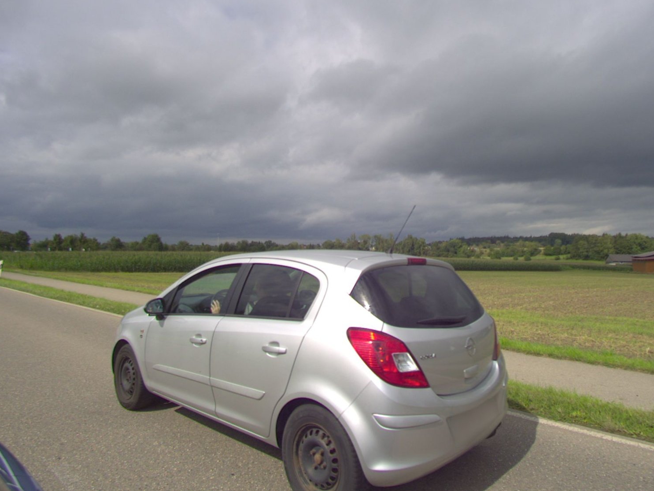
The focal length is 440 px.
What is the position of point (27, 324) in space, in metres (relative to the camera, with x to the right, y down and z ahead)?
(-6.06, 1.55, 9.30)

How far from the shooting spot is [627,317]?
20.1 m

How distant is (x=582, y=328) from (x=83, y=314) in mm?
15485

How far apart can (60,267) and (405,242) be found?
198 feet

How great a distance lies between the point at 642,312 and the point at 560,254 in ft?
81.9

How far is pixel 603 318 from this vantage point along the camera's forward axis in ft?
61.7

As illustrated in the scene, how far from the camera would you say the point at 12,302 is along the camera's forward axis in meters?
13.6

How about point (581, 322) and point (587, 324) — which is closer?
point (587, 324)

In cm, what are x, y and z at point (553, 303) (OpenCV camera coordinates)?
(1387, 343, 2618)

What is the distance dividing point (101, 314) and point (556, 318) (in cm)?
1757

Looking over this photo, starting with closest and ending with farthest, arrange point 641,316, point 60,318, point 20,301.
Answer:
point 60,318 < point 20,301 < point 641,316

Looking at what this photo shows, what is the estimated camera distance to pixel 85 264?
180 feet

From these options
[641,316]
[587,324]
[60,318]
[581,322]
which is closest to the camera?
[60,318]

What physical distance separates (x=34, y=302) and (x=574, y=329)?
57.1 ft

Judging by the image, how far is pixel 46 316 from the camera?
10406mm

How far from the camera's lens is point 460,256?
83.2 inches

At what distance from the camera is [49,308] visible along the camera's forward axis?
39.4ft

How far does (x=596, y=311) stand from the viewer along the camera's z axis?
22.3 metres

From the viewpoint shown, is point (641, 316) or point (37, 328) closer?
point (37, 328)

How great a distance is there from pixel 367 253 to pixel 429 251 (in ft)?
1.33

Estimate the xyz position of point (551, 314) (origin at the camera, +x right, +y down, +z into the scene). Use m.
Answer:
(10.38, 3.11, 19.73)

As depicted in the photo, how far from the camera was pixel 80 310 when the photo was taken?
11.6m

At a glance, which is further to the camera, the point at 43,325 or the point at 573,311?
the point at 573,311
